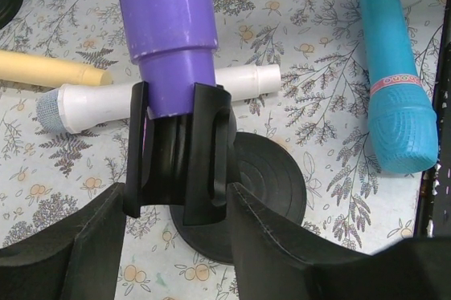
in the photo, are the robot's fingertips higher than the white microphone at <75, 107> No.
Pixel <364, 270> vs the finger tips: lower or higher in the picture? Pixel <364, 270> is lower in the picture.
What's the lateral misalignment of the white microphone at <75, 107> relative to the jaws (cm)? The sideways correction needed to align the end effector with the white microphone at <75, 107> is 9.9 cm left.
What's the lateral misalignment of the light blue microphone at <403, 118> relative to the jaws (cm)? The sideways correction needed to align the end effector with the light blue microphone at <403, 118> is 16.0 cm right.
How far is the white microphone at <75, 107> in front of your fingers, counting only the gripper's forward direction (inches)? Ignoring sideways offset, the white microphone at <75, 107> is ahead of the fingertips along the gripper's axis by 6.0 in.
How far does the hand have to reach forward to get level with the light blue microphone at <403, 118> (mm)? Moving straight along its axis, the tool tip reaches the level of the light blue microphone at <403, 118> after 91 mm.
